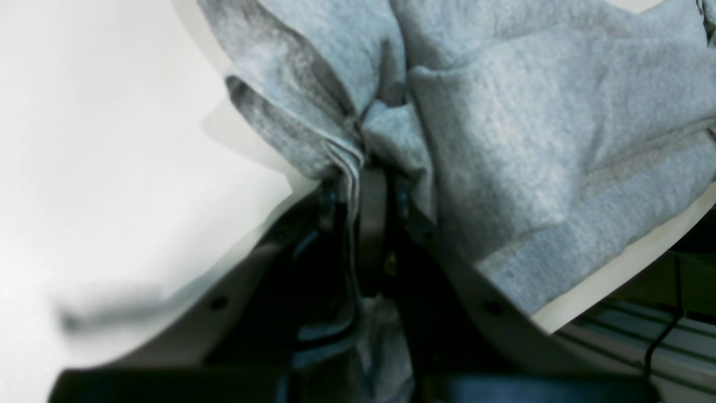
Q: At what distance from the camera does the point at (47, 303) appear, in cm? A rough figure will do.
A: 10 cm
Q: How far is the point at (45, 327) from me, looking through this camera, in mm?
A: 98 mm
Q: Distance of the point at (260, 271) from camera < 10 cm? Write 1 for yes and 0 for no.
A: 1
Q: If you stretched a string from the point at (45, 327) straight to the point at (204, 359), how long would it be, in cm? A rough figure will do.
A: 9 cm
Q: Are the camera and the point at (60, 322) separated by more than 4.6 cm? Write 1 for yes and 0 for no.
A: 1
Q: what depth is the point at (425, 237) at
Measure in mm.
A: 87 mm
